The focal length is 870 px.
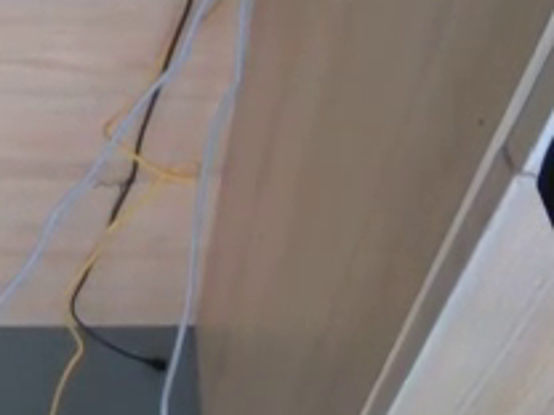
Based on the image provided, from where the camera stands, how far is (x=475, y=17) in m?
0.389

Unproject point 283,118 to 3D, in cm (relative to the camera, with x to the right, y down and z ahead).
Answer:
(0.1, -7.0, 70.9)

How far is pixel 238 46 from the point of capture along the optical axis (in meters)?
0.835

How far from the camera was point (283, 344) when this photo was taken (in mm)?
708

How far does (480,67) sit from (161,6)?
482 millimetres

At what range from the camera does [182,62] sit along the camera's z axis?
0.847 metres

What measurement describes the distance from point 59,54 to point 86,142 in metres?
0.120

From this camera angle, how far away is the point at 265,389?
0.772m

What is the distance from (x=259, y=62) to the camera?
781mm

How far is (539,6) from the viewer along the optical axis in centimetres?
34.0

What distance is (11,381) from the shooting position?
3.558 ft

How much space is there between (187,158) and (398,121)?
0.499 metres

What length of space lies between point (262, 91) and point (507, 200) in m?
0.436

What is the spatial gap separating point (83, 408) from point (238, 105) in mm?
459

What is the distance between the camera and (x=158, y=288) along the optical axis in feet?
3.656

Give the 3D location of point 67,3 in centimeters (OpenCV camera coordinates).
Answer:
(-19.7, -18.7, 79.1)

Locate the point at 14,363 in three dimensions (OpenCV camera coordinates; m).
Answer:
(-0.344, 0.205, 1.099)
